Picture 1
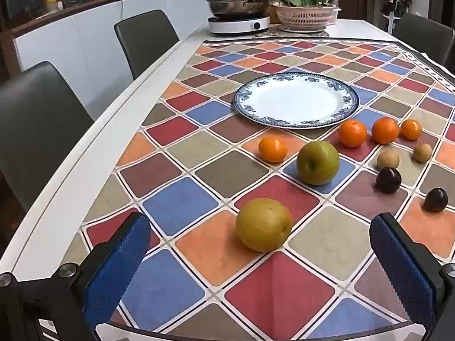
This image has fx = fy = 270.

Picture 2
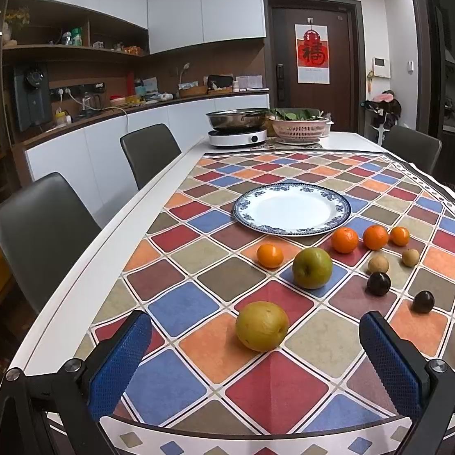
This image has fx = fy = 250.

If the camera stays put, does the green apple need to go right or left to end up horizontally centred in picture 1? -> left
